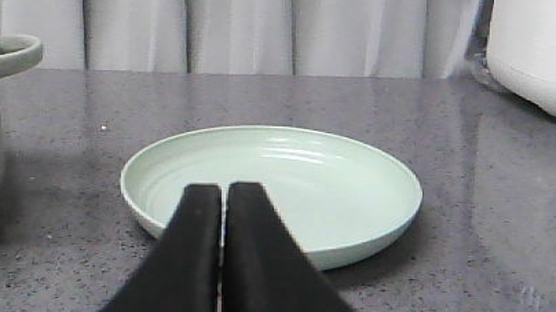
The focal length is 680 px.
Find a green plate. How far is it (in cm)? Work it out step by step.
Position in the image: (322, 187)
Edge pixels: (127, 162), (413, 218)
Span in pixels = √((413 − 127)² + (218 − 162)²) = 291 px
Real span ≈ 19.6 cm
Depth = focal length × real span ÷ span in pixels = 680 × 19.6 ÷ 291 = 45.8 cm
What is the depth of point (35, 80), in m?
0.781
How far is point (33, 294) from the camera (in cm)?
37.1
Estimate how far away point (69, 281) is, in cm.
38.4
